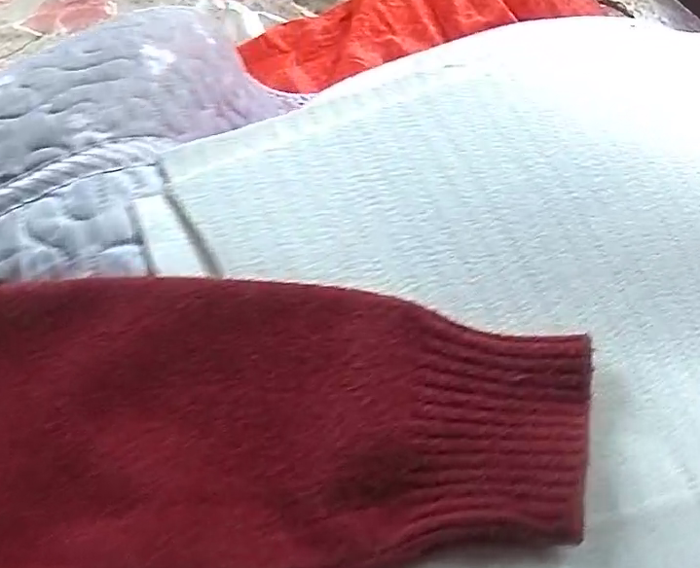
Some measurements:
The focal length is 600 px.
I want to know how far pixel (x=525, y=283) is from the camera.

23.2 cm from the camera.

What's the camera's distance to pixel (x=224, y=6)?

Pixel (x=224, y=6) sits about 77.5 cm away.

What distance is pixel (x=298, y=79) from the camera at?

Around 61.2 cm.

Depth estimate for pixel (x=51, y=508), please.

It's 19.7 cm away.

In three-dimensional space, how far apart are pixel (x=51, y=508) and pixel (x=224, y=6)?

Looks like 75.6 cm.

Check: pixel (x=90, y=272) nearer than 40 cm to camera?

yes

